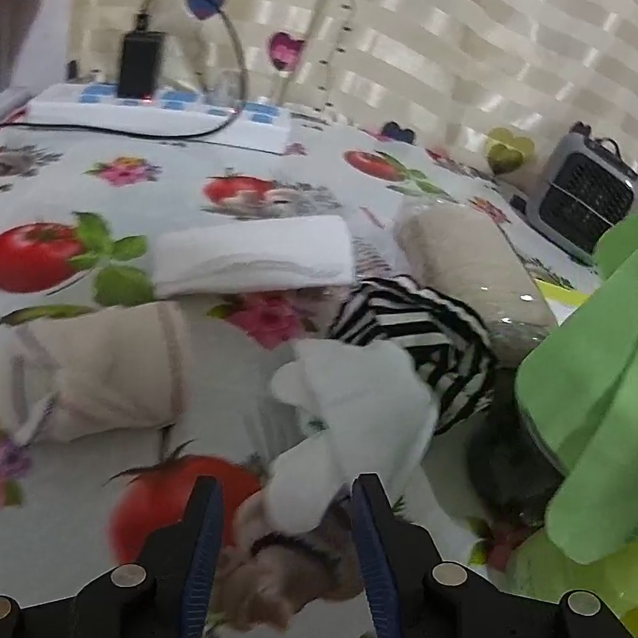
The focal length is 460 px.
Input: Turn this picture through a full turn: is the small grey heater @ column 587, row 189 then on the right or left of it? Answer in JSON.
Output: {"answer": "right"}
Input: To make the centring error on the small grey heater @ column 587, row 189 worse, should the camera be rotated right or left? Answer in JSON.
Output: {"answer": "left"}
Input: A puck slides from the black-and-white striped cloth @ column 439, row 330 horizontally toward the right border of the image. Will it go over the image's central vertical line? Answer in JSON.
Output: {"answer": "no"}
